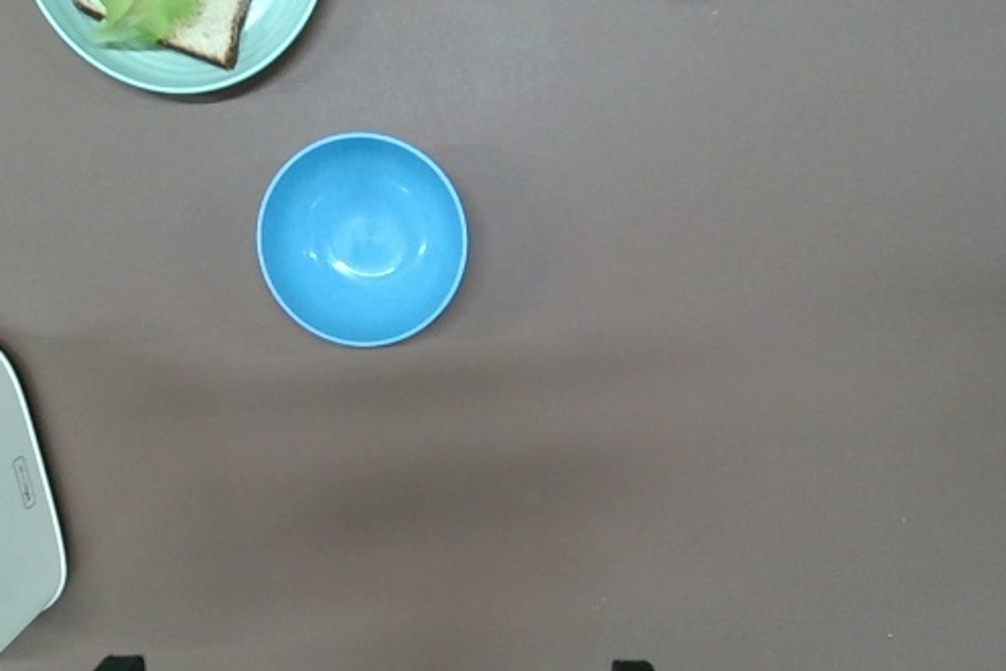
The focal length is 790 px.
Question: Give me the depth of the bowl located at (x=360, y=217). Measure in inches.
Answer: 20.9

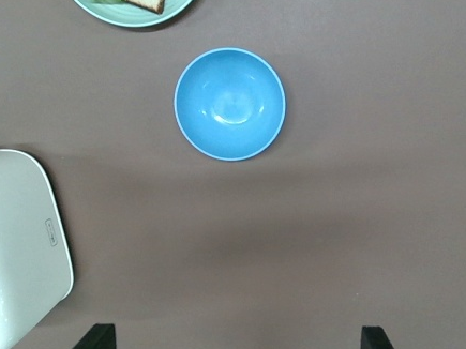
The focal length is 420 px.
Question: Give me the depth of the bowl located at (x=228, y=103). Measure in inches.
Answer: 21.0

